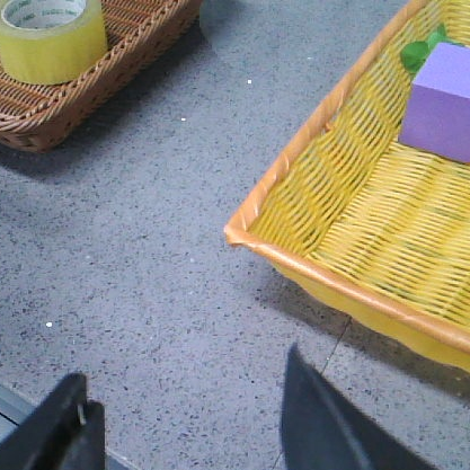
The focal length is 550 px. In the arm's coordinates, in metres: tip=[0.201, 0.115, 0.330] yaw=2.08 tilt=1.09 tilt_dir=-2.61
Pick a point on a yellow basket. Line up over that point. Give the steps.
Yellow basket: at (415, 241)
Spot straight below the gripper: below the image
Error right in the image ≈ 0.154 m
Error up in the image ≈ 0.221 m
Image right, in the arm's axes = (cos(yaw), sin(yaw)) = (cos(2.08), sin(2.08)) = (-0.487, 0.873)
Image up, in the arm's axes = (-sin(yaw), cos(yaw)) = (-0.873, -0.487)
Move = error right × image right + error up × image up = 0.154 × (-0.487, 0.873) + 0.221 × (-0.873, -0.487) = (-0.268, 0.027) m
New position = tip + move = (0.201, 0.115) + (-0.268, 0.027) = (-0.067, 0.142) m
Length of the move = √((-0.268)² + 0.027²) = 0.269 m
Already lined up (within 0.02 m)? 0.269 ≥ 0.02, so no
